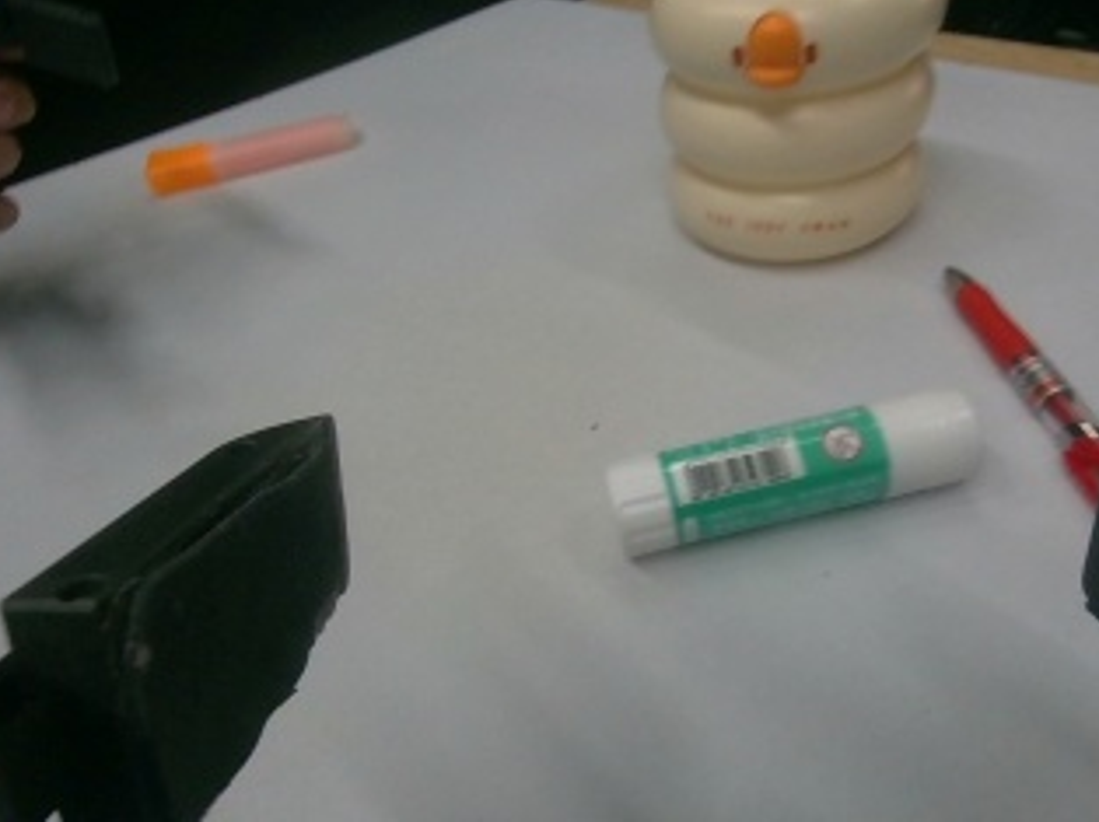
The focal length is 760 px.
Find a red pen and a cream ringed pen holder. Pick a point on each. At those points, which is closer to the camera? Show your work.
Red pen: pixel (1023, 369), depth ≈ 22.7 cm
Cream ringed pen holder: pixel (796, 117), depth ≈ 25.2 cm
Compare the depths: 22.7 < 25.2
Answer: red pen
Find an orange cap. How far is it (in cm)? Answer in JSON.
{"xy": [183, 169], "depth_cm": 42.5}
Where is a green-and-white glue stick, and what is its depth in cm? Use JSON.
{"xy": [796, 470], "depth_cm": 19.0}
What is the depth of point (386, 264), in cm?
34.0
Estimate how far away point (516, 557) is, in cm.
21.0
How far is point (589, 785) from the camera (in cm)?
16.3
